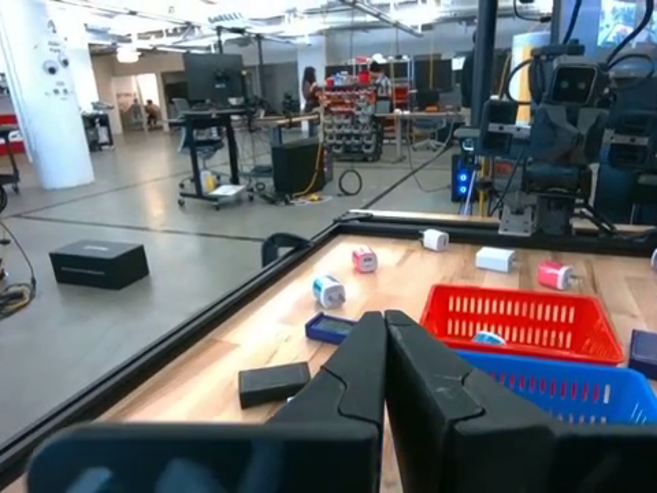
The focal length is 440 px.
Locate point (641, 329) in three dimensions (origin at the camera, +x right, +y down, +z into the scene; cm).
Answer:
(33.4, 8.8, 45.6)

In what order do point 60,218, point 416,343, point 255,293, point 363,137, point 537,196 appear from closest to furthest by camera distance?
point 416,343
point 255,293
point 537,196
point 60,218
point 363,137

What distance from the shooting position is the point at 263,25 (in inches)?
194.81

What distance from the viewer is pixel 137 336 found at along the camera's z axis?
2155 mm

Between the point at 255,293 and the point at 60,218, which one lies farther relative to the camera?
the point at 60,218

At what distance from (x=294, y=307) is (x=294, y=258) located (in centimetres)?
14.5

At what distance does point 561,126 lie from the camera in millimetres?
466

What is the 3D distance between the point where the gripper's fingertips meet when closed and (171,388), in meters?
0.358

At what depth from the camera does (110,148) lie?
5850 mm

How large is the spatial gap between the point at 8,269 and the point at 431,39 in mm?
4477

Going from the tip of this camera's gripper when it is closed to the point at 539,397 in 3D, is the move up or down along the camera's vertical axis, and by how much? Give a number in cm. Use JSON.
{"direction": "down", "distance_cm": 9.1}

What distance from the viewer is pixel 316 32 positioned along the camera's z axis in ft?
16.161

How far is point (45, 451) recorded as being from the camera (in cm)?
3.5

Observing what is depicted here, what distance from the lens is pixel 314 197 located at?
446.0 centimetres

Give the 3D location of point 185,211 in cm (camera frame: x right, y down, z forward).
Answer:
(-136.2, -33.2, 427.6)

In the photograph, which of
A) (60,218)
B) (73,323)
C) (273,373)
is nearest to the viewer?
(273,373)

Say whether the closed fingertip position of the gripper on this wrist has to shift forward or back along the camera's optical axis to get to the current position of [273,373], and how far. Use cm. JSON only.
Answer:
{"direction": "forward", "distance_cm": 28.6}

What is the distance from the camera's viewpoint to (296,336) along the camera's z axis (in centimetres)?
48.6

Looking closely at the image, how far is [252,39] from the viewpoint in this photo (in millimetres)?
5023

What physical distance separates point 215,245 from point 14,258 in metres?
1.452

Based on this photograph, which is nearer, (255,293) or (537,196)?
(255,293)

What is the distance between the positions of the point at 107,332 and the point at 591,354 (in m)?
2.292

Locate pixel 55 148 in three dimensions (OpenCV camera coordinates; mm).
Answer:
(-2954, -1059, 4870)

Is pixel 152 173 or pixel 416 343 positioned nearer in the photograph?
pixel 416 343

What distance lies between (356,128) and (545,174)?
453.4 cm

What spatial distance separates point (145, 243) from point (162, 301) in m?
1.138

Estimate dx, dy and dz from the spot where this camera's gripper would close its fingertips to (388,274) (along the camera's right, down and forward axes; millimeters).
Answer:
(72, 20, 524)
